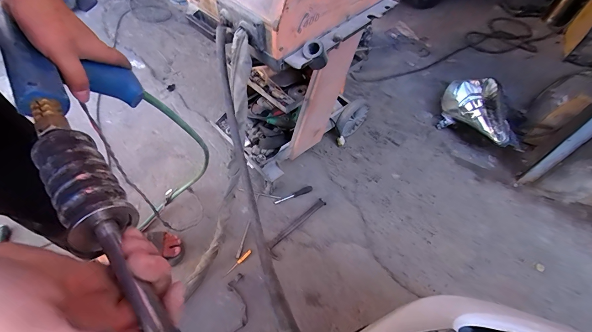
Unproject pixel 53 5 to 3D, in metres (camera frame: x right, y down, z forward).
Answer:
(-0.264, -0.174, 0.324)

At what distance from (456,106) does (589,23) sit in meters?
1.445

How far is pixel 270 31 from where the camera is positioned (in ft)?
2.250

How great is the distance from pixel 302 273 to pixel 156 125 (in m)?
0.944

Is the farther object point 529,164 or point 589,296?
point 529,164

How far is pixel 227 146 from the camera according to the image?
1.348 m

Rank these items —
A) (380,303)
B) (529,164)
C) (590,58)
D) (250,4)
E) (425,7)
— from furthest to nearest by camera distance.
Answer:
(425,7), (590,58), (529,164), (380,303), (250,4)

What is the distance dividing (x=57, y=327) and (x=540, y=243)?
1.430 metres

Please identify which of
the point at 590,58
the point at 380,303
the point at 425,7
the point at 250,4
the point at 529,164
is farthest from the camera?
the point at 425,7

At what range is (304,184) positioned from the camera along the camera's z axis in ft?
4.089

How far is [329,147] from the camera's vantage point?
4.492 ft

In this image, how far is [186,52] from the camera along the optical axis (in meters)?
1.732

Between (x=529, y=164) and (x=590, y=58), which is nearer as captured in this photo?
(x=529, y=164)

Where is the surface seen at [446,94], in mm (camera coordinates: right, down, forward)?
(759, -361, 1504)

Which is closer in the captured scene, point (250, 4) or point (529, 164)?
point (250, 4)

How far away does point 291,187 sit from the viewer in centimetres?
123.8

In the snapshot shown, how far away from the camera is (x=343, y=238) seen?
111.5cm

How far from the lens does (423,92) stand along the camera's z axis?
1.607 metres

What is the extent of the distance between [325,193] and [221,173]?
445mm

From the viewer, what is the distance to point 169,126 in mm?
1393

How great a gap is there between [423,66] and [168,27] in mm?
1574

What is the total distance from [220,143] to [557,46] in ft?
7.912

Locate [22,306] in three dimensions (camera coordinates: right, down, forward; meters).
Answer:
(-0.127, 0.066, 0.139)
